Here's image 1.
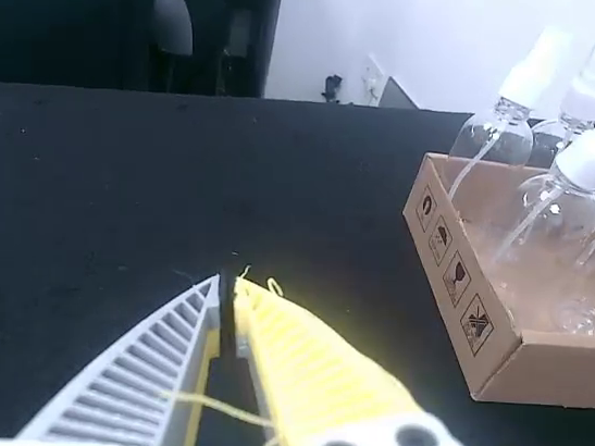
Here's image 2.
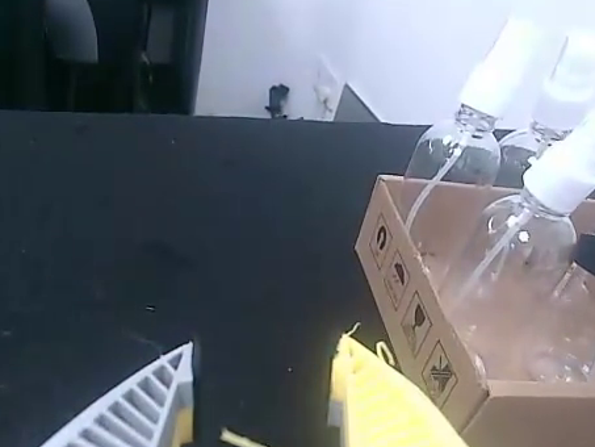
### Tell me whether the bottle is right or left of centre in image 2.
Right.

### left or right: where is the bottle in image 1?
Right.

